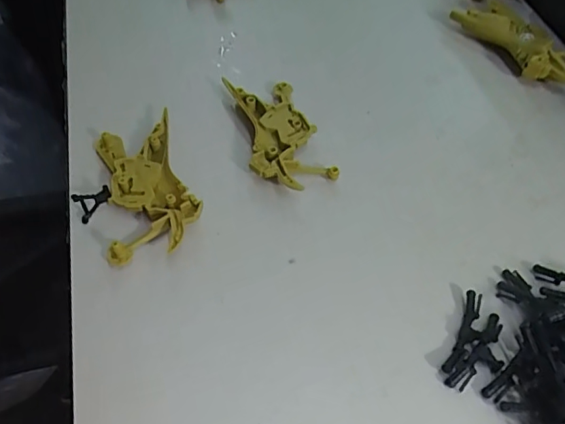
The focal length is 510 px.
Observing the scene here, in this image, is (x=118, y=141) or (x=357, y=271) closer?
(x=357, y=271)

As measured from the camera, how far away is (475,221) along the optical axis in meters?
0.317

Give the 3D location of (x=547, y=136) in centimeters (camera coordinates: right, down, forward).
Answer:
(18.7, -5.4, 36.3)

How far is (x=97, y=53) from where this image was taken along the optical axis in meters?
0.261

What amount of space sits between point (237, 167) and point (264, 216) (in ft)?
0.139

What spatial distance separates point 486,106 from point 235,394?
273mm

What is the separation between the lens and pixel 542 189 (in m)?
0.337

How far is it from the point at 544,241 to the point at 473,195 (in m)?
0.050

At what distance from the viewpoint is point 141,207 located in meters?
0.289

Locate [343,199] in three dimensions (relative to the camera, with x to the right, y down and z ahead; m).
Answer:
(0.038, -0.008, 0.316)

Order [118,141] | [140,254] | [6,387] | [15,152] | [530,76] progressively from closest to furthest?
[140,254] < [118,141] < [530,76] < [15,152] < [6,387]

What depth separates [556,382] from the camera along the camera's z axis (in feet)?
0.760

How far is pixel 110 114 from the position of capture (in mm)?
381

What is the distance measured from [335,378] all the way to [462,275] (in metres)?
0.097

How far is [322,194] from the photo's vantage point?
1.033 ft

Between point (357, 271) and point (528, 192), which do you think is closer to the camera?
point (357, 271)

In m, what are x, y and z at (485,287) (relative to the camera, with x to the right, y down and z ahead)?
(0.113, 0.042, 0.285)

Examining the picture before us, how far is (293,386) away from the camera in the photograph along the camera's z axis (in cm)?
24.7

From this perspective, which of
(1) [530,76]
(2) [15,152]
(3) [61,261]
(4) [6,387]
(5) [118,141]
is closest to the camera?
(5) [118,141]

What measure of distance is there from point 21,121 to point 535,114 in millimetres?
563

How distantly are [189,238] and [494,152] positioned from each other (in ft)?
0.710

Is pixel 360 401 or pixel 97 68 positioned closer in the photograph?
pixel 360 401

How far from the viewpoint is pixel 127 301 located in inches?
10.24
